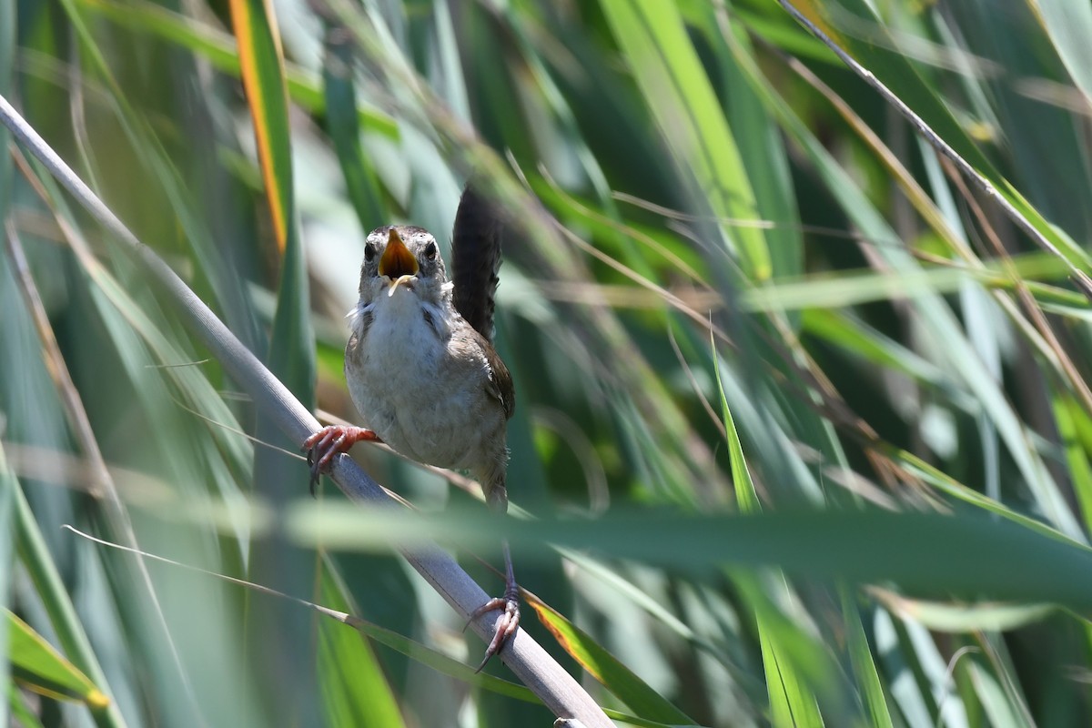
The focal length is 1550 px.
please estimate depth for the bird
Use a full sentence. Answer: The estimated depth of the bird from the camera is 374 millimetres.
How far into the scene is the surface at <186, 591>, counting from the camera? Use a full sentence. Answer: The camera's distance to the surface at <186, 591> comes out to 256 millimetres.
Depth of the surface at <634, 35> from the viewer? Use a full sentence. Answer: Looking through the camera, the surface at <634, 35> is about 351 millimetres away.
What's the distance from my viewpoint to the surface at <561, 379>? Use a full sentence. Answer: The estimated depth of the surface at <561, 379> from the camera is 433 millimetres.
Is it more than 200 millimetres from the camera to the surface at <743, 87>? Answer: yes
